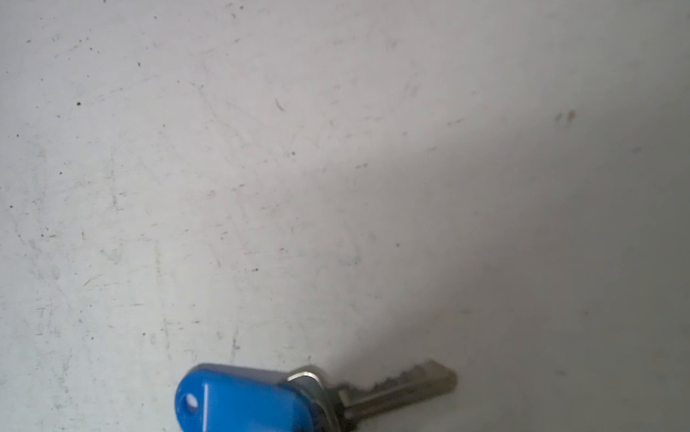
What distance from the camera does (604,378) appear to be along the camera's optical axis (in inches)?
3.40

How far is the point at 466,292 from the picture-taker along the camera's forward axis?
0.310 feet

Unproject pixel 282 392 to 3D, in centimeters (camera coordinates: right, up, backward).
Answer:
(-1.8, -4.7, -9.9)

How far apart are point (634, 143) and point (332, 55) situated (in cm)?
7.4

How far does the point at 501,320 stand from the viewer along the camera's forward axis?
0.092m

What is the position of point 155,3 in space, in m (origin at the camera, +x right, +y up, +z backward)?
(-0.064, 0.066, -0.124)

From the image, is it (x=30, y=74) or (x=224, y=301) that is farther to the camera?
(x=30, y=74)

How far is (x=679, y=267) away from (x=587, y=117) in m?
0.035

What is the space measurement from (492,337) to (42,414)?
0.164 meters

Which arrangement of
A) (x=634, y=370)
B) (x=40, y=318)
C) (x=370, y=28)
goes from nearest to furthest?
(x=634, y=370) → (x=370, y=28) → (x=40, y=318)

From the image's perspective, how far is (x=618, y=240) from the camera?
0.088 metres

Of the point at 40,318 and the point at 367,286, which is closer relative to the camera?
the point at 367,286

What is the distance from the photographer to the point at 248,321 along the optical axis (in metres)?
0.108

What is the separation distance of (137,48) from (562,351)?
15.1 cm

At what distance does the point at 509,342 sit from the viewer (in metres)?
0.091

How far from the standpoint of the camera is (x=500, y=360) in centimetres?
9.1

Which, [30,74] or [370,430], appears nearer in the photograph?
[370,430]

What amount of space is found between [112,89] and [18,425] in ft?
0.429

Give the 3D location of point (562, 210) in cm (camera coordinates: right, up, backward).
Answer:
(4.9, 0.1, -9.1)

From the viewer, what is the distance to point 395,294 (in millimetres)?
98

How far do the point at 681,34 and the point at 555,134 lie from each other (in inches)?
1.11

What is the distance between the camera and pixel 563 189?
9.2 centimetres

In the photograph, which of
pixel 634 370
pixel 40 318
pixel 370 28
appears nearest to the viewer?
pixel 634 370
